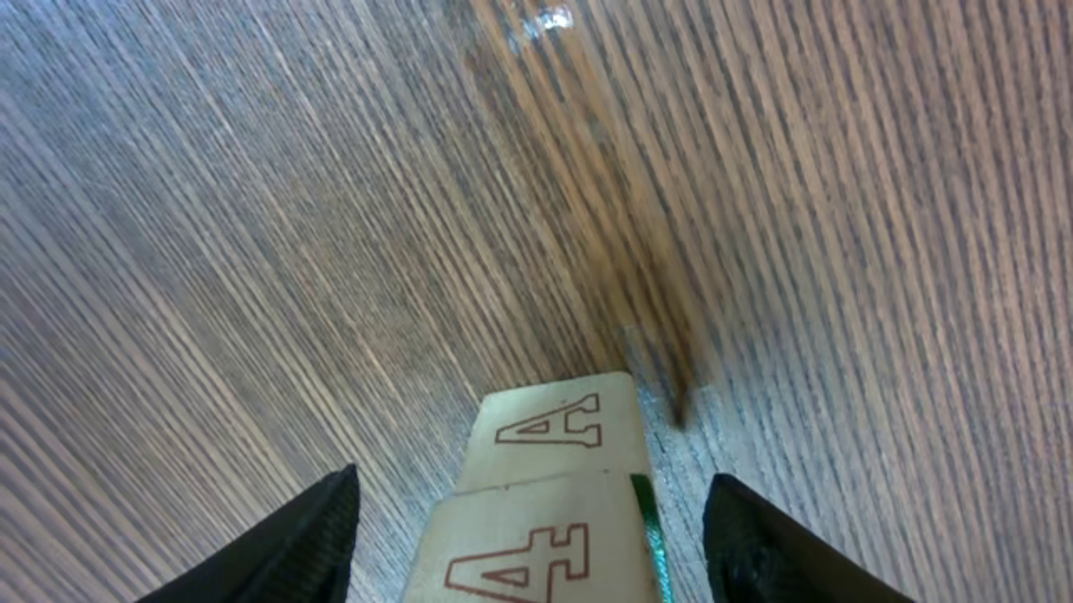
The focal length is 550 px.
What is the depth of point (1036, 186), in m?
0.087
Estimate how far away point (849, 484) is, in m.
0.110
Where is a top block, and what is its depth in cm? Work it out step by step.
Location: (557, 427)
Opposite edges: (472, 437), (641, 423)
Size in pixels = sqrt((641 - 472)^2 + (437 - 423)^2) = 170 px
Real size ≈ 2.9 cm
Depth = focal length * real size / size in pixels = 550 * 2.9 / 170 = 9.4 cm
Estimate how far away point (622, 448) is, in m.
0.082
